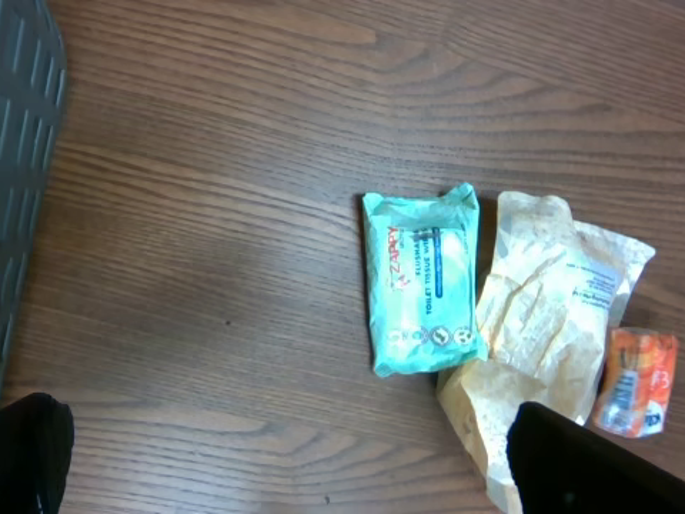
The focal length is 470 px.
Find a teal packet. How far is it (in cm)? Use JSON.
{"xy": [421, 229], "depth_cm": 30.6}
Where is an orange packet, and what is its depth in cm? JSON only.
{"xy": [631, 406], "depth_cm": 31.6}
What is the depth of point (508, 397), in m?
0.311
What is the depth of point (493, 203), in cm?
33.6
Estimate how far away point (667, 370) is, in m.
0.322
